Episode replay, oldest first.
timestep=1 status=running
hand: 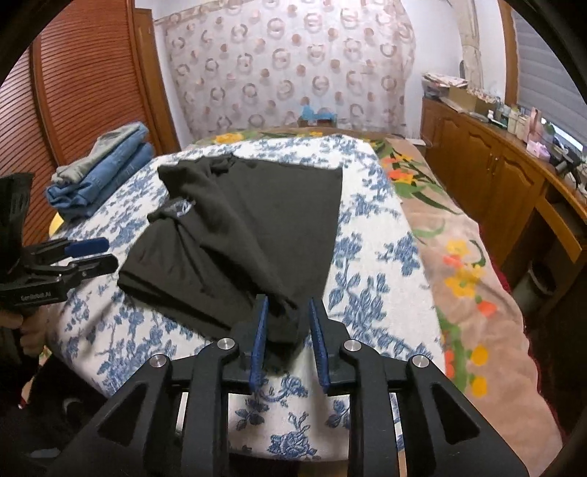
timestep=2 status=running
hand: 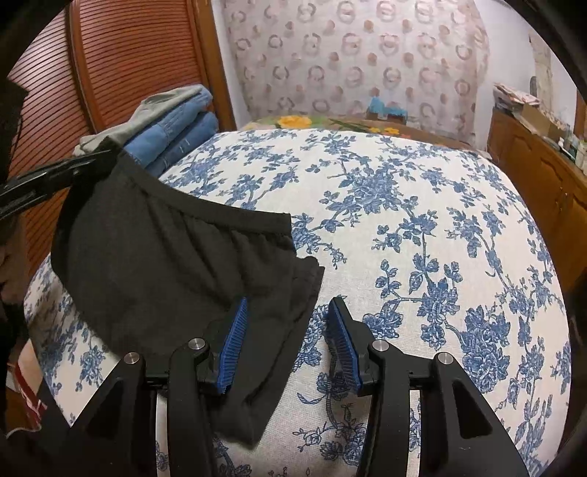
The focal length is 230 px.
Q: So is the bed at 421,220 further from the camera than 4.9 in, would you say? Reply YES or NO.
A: YES
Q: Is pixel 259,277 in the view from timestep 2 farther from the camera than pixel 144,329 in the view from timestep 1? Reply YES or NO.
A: NO
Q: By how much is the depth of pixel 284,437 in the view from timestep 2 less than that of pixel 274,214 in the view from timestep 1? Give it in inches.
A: 6.0 in
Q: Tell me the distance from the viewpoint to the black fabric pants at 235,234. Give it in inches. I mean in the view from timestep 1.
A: Around 7.4 in
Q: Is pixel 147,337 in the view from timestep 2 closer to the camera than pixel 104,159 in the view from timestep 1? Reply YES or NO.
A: YES
